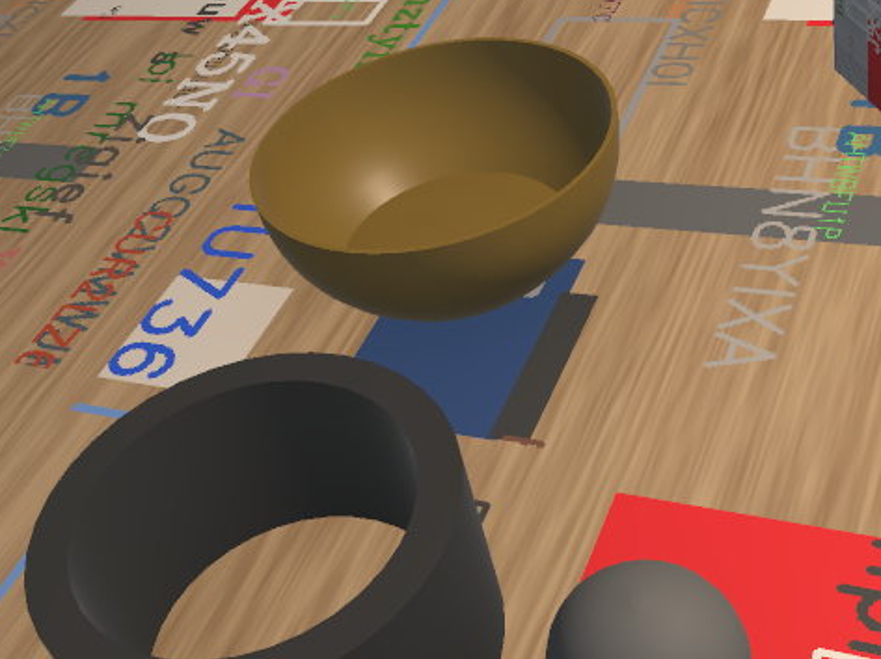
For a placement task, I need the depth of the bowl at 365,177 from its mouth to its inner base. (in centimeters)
Approximately 3.8 cm

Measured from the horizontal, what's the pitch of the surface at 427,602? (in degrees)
Approximately 90 degrees

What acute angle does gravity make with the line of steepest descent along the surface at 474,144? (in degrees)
Approximately 39 degrees

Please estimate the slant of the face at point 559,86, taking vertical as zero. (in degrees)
Approximately 11 degrees

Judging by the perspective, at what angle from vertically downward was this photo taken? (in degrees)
Approximately 50 degrees

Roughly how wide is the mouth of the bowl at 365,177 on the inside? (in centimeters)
Approximately 10.2 cm

